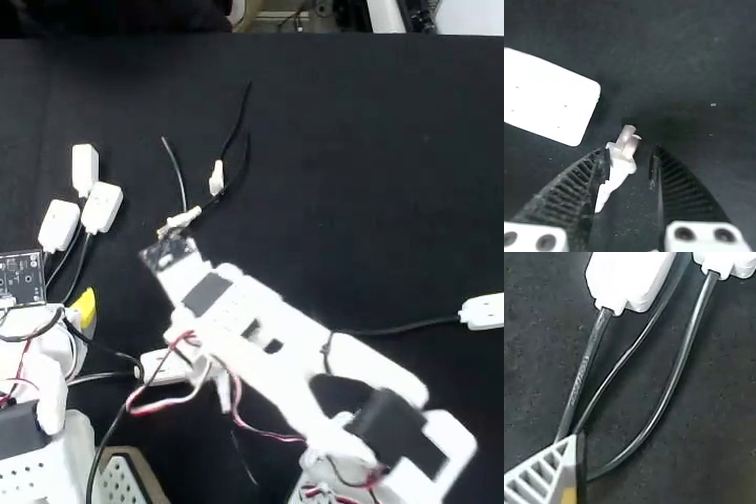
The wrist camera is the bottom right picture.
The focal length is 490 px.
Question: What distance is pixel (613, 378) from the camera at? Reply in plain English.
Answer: Its depth is about 20.0cm.

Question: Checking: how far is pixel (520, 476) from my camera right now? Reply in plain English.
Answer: That's 10.8cm.

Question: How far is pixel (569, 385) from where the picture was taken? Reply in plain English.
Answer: I'd estimate 20.0cm.

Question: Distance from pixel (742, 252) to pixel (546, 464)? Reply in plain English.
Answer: About 12.8cm.

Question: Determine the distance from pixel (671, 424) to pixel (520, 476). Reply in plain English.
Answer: Straight line: 9.4cm.

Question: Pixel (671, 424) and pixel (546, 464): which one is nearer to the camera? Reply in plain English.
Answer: That's pixel (546, 464).

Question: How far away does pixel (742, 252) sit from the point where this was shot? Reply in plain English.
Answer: Estimated at 19.7cm.

